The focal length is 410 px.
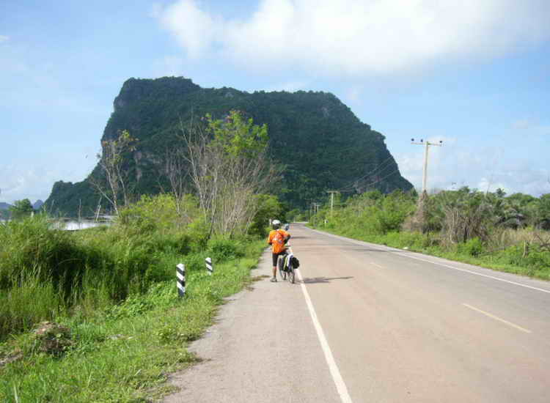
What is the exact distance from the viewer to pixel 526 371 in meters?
5.08

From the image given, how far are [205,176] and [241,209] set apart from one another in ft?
13.1

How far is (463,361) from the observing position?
5441 millimetres

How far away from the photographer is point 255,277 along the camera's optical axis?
1386 centimetres

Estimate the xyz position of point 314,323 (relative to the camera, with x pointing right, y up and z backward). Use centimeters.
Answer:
(73, -227, -755)

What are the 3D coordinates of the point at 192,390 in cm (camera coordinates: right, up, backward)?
(-92, -211, -453)

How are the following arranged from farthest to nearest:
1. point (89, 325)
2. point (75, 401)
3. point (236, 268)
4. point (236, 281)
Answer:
point (236, 268) > point (236, 281) > point (89, 325) > point (75, 401)

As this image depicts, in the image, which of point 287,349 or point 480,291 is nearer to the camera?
point 287,349

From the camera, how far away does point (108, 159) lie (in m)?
18.8

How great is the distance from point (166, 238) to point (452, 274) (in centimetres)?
1192

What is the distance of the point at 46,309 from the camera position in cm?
879

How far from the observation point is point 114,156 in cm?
1853

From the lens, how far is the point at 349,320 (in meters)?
7.72

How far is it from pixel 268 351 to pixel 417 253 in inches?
892

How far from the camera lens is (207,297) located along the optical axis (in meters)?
9.60

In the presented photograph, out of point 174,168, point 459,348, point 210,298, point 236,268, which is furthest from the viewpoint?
point 174,168

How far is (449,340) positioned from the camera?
6.40 meters

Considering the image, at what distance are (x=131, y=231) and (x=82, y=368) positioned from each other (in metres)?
10.9

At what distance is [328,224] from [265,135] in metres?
55.3

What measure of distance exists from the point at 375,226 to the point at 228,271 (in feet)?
106

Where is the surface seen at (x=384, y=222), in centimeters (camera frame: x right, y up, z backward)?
(1143, -218, -4234)

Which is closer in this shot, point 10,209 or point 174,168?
point 10,209

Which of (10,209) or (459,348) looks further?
(10,209)
